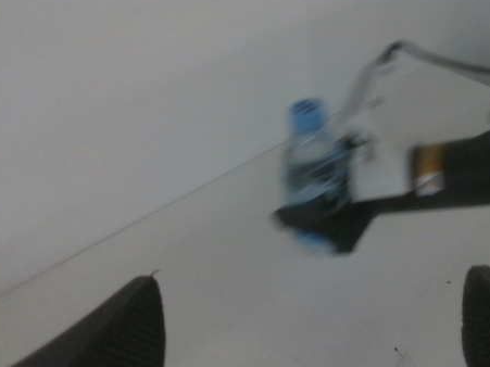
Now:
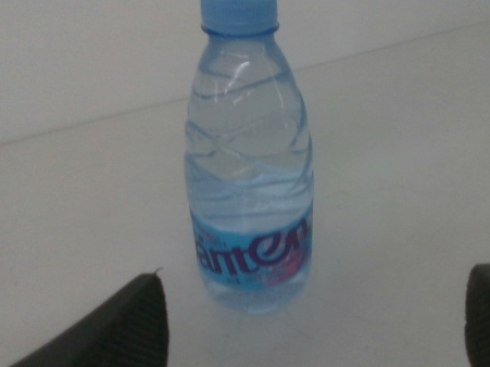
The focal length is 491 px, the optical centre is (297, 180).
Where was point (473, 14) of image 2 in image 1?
[403, 67]
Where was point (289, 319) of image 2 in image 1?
[290, 351]
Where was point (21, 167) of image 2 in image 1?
[110, 268]
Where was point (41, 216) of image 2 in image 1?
hidden
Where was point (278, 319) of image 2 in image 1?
[284, 352]
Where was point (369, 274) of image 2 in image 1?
[333, 314]
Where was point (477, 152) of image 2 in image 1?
hidden
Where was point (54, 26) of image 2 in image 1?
[113, 175]
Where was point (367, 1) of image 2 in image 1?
[318, 89]
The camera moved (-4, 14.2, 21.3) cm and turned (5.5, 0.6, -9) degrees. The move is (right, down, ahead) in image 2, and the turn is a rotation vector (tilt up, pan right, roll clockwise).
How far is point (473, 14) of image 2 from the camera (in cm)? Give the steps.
Same point in image 1: (403, 67)
Lens distortion: small
With the camera's turn undone = (403, 67) rotated by (-5.5, -0.6, 9) degrees = (408, 133)
Shift in y = 133 - 14 = 119 px
Pixels from centre = 133 - 180 = -47 px
Depth = (focal length · move down - pixels from centre · move ahead) / shift = (491 · 14.2 - (-47) · 21.3) / 119 = (6972.2 - (-1001.1)) / 119 = 7973.3 / 119 = 67.0 cm
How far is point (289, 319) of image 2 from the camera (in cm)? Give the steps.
Same point in image 1: (290, 351)
Lens distortion: small
With the camera's turn undone = (290, 351) rotated by (-5.5, -0.6, 9) degrees = (253, 402)
Shift in y = 402 - 319 = 83 px
Pixels from centre = 402 - 180 = 222 px
Depth = (focal length · move down - pixels from centre · move ahead) / shift = (491 · 14.2 - 222 · 21.3) / 83 = (6972.2 - 4728.6) / 83 = 2243.6 / 83 = 27.0 cm
